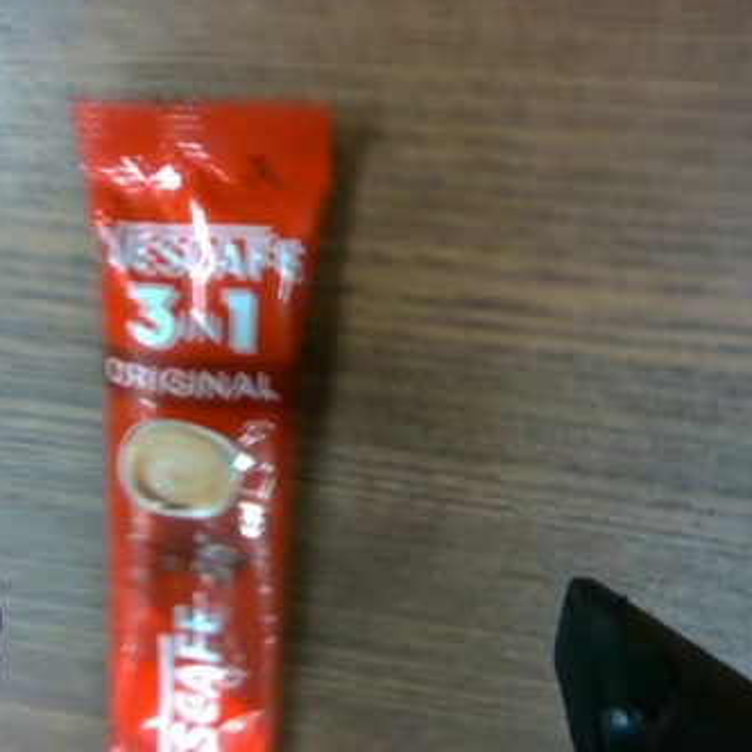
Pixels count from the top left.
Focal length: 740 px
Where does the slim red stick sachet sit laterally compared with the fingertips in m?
0.010 meters to the left.
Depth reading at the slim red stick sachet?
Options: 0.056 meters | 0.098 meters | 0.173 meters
0.098 meters
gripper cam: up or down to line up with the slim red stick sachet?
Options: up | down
up
